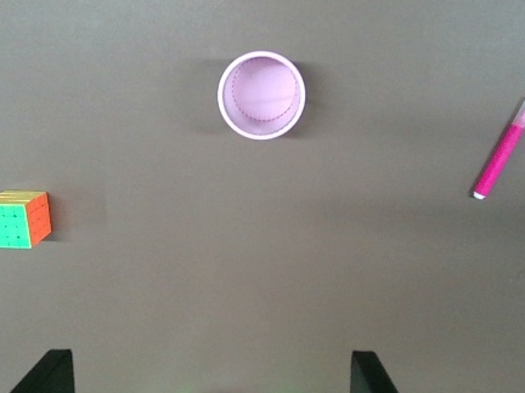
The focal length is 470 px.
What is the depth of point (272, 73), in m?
0.565
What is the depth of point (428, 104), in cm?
56.8
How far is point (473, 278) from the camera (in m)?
0.634
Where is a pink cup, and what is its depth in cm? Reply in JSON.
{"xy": [260, 95], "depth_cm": 57.5}
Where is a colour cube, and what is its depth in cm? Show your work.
Position in the image: (15, 216)
Edges: (15, 191), (15, 248)
Span in the image = 248 - 191 = 57 px
Real span ~ 7.6 cm
Distance = focal length * real span / span in the image = 470 * 7.6 / 57 = 62.7 cm
